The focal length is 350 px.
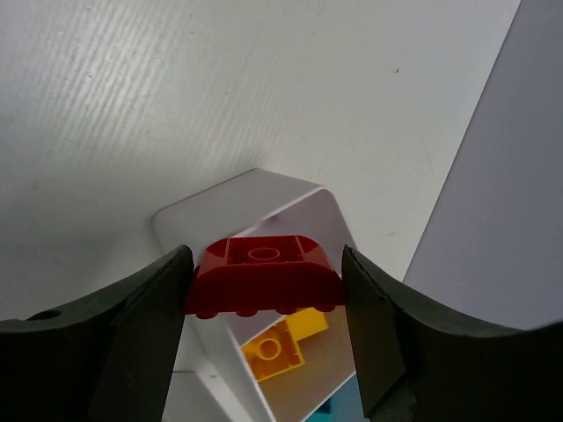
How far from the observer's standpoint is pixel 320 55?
0.867 feet

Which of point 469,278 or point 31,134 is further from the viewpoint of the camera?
point 469,278

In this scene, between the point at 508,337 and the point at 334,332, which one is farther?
the point at 334,332

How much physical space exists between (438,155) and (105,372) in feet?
1.36

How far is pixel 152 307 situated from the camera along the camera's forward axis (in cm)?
10.0

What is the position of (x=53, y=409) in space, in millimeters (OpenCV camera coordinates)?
(-42, 35, 62)

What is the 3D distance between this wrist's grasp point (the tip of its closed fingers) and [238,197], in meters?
0.07

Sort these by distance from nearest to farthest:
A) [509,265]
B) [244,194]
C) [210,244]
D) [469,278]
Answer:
[210,244] → [244,194] → [509,265] → [469,278]

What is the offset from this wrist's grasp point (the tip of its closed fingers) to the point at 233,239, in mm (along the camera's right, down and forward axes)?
(-16, -6, 13)

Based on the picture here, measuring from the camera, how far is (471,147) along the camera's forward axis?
16.72 inches

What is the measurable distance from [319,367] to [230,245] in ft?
0.35

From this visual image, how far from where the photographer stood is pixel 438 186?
0.43m

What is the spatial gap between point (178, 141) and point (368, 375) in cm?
17.3

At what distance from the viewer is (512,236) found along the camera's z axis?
0.37m

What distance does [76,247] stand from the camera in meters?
0.20

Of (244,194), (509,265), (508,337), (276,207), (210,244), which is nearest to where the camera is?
(508,337)

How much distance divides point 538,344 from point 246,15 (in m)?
0.24

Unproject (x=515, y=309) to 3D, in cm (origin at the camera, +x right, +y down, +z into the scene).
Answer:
(24.0, 9.6, 34.9)

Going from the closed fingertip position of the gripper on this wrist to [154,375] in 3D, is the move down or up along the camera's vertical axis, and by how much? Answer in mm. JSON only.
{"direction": "down", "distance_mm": 31}

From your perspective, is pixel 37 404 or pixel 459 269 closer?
pixel 37 404

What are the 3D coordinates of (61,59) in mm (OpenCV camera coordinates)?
(-109, -78, 169)

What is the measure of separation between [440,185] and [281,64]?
0.923 ft

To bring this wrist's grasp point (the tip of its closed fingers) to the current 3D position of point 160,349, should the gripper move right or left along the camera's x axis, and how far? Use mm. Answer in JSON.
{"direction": "left", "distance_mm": 32}

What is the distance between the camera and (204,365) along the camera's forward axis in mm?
278

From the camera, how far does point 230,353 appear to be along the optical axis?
0.608ft

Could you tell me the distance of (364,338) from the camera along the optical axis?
10.8 cm

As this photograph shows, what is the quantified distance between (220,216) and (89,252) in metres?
0.08
